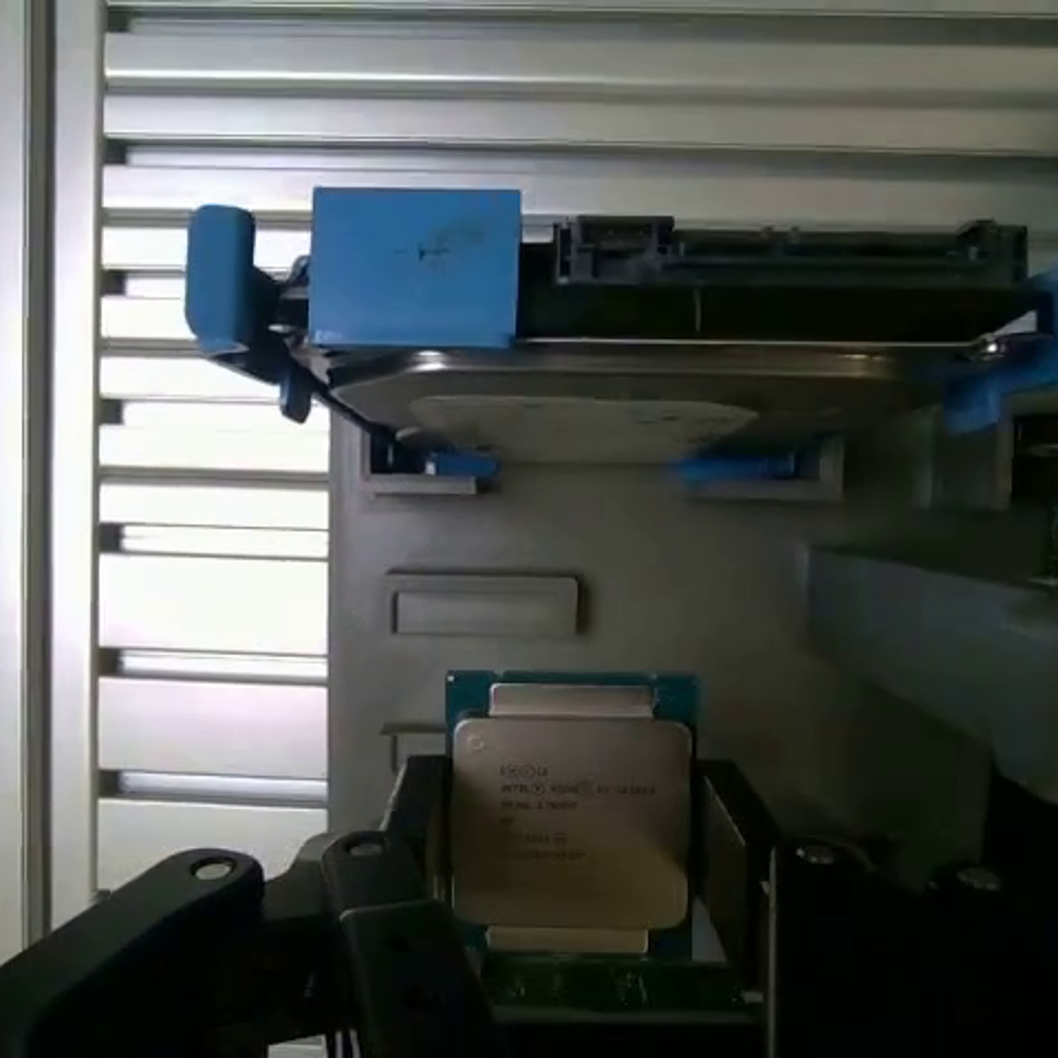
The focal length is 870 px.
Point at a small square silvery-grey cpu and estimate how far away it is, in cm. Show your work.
Position in the image: (569, 810)
Endpoints: (567, 926), (572, 719)
Size in pixels = √((572 - 567)² + (926 - 719)²) = 207 px
True size ≈ 3.4 cm
Distance = focal length × true size / size in pixels = 870 × 3.4 / 207 = 14.3 cm
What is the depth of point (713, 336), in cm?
11.1
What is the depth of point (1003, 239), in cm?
10.9
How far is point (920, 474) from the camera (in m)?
0.253
